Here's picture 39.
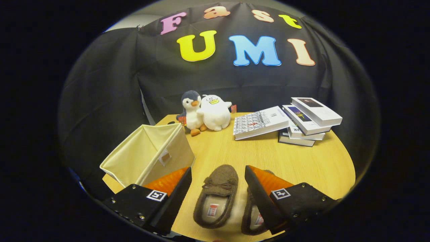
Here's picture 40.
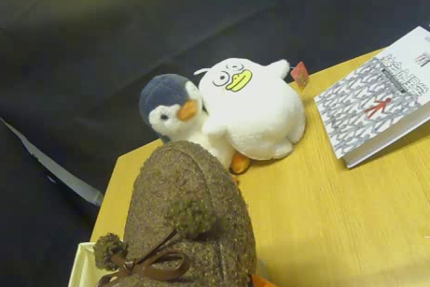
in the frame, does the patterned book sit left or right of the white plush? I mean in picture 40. right
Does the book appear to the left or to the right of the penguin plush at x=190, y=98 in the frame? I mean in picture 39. right
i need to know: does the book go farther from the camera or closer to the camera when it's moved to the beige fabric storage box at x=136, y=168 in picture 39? closer
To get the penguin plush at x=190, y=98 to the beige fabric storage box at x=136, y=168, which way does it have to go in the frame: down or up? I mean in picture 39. down
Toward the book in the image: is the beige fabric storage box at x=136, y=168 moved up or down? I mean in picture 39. up
